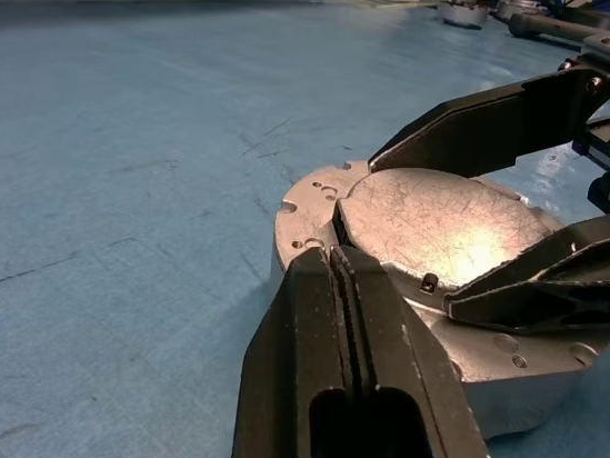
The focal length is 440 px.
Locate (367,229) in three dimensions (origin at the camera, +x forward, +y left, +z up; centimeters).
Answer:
(12.1, -1.7, 0.0)

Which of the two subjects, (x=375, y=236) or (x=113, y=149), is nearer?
(x=375, y=236)

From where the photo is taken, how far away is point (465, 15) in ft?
2.521

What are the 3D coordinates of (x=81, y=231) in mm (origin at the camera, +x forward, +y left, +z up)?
(163, 86, -1)

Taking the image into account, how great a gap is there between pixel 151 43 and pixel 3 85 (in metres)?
0.168

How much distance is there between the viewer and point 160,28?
0.474 metres

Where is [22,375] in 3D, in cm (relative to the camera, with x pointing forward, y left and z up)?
(11.1, 7.4, -3.9)

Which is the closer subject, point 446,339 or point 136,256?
point 446,339

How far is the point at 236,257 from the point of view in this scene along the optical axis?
0.538 feet

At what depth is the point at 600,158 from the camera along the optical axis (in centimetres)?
14.4

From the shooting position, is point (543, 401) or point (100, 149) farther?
point (100, 149)

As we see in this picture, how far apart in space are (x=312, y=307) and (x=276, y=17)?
2.113ft

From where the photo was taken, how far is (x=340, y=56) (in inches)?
18.63

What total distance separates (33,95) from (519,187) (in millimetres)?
306

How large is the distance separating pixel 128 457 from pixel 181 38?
1.436 feet

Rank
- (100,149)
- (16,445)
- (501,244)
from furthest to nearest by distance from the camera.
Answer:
1. (100,149)
2. (501,244)
3. (16,445)

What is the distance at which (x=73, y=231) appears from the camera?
162 mm

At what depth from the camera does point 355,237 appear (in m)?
0.118

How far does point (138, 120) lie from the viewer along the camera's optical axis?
256mm

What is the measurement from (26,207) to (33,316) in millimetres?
65

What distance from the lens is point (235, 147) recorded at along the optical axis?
0.244 meters

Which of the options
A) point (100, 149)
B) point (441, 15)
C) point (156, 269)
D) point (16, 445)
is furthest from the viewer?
point (441, 15)

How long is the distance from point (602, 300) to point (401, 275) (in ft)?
0.142
